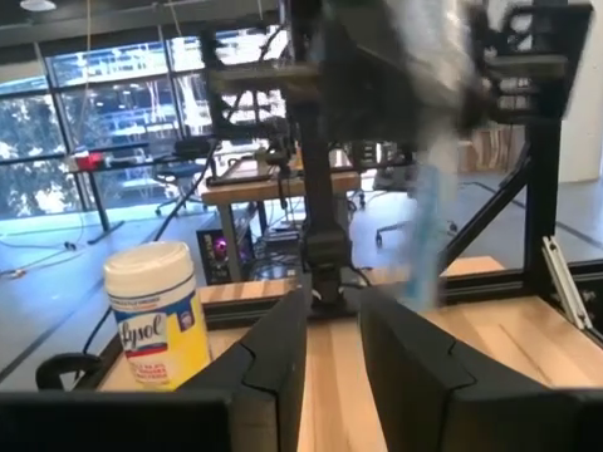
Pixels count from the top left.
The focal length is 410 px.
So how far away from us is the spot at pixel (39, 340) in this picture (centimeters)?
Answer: 253.9
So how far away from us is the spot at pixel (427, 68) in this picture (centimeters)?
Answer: 14.0
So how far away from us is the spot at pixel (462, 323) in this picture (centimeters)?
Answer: 64.9
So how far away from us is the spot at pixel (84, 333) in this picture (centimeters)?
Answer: 256.9
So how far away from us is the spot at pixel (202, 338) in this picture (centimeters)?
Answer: 52.5
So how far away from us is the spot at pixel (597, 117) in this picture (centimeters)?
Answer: 393.7
